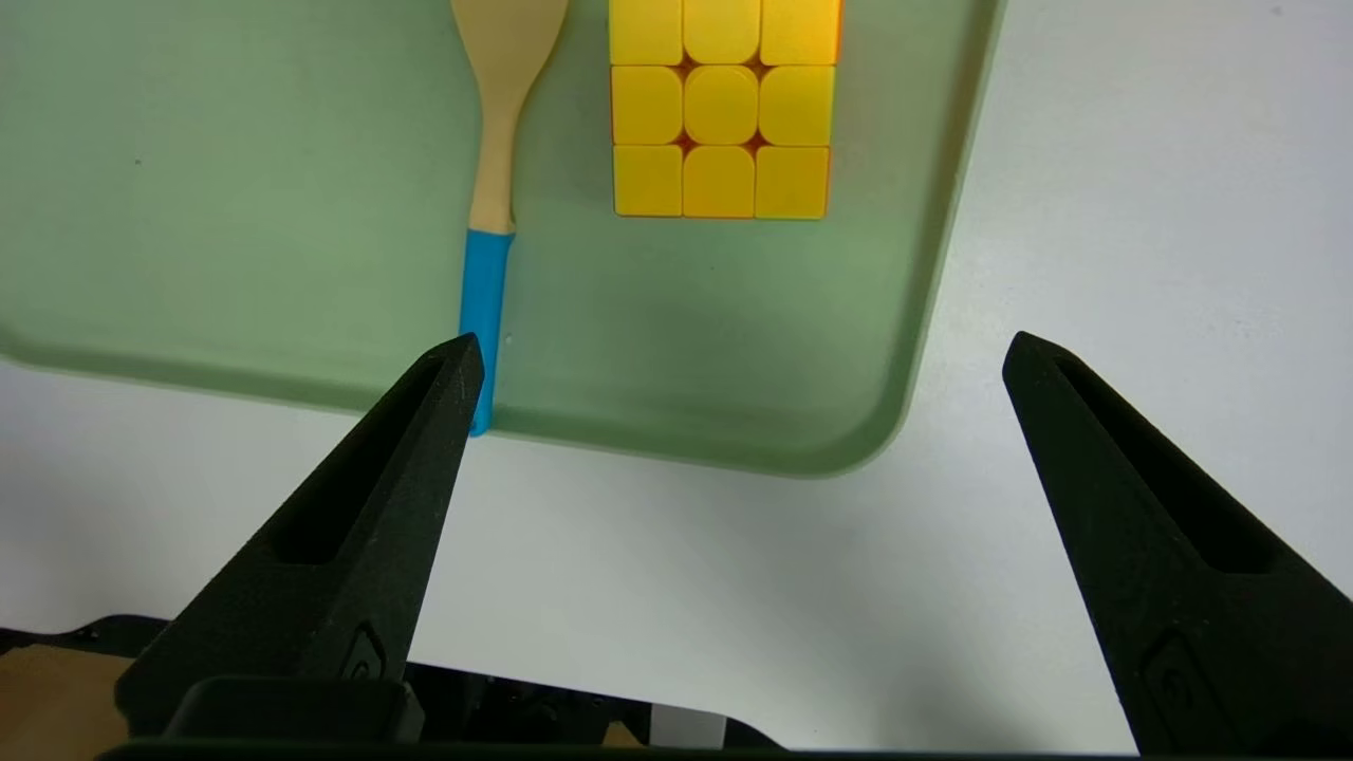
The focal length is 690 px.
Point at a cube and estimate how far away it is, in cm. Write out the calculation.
Location: (721, 105)
Opposite edges: (720, 66), (720, 144)
Size in pixels = 144 − 66 = 78 px
Real size ≈ 1.8 cm
Depth = focal length × real size / size in pixels = 690 × 1.8 / 78 = 15.9 cm
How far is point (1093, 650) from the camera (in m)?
0.28
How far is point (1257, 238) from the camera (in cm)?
21.7
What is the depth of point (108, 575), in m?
0.34
